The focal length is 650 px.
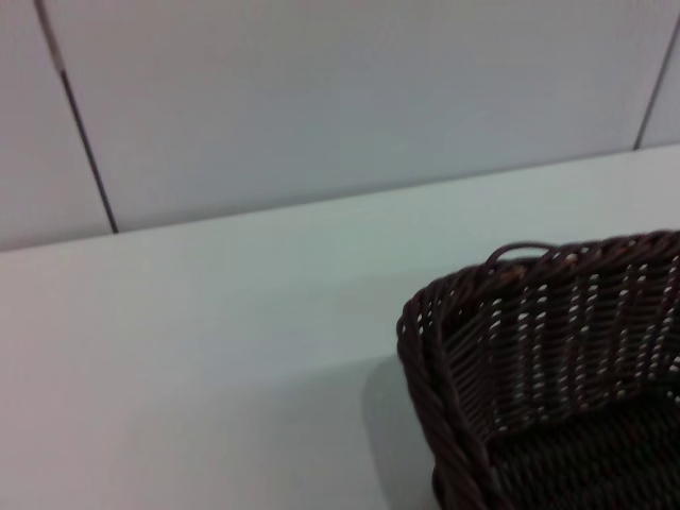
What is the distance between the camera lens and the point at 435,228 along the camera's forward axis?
56.3 cm

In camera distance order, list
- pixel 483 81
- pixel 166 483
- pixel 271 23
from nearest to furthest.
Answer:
pixel 166 483 → pixel 271 23 → pixel 483 81

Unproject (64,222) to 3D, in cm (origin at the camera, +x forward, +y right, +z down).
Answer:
(56.2, -23.1, -3.0)

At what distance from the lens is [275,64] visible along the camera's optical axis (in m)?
0.51

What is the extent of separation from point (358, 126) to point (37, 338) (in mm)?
309

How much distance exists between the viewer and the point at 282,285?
1.691ft

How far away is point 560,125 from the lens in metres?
0.62

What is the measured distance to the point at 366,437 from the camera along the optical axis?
0.41 m

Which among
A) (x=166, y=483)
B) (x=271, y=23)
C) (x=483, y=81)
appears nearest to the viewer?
(x=166, y=483)

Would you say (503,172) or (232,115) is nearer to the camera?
(232,115)

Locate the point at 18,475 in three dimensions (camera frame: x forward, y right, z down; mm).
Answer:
(395, -190, 132)

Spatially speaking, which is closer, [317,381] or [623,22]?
[317,381]

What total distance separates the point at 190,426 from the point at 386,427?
0.13m

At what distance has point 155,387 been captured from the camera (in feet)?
1.45

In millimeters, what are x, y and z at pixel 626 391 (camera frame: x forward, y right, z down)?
(418, 187, 86)

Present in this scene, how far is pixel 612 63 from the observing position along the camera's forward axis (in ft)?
1.93

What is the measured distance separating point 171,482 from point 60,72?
299 mm

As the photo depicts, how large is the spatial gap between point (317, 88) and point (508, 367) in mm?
276

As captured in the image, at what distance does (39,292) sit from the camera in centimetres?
51.7

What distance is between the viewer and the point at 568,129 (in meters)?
0.63

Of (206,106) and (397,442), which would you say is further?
(206,106)

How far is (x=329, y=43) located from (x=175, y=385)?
0.28 metres

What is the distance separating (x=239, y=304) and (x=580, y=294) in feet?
0.81
